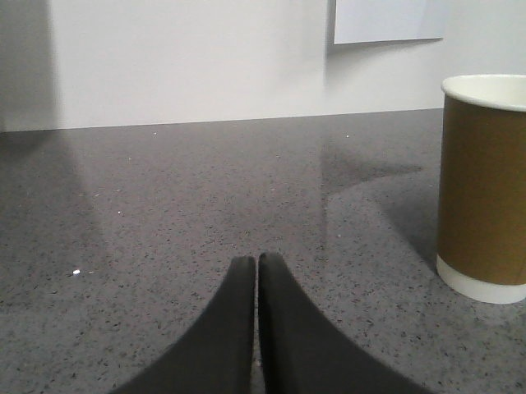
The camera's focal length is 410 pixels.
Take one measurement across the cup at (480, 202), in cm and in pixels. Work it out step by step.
True size ≈ 14.3 cm
Edge pixels: (480, 75), (480, 300)
Size in the image = 300 - 75 = 225 px
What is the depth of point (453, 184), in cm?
25.3
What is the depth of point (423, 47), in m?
0.639
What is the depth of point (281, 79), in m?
0.646
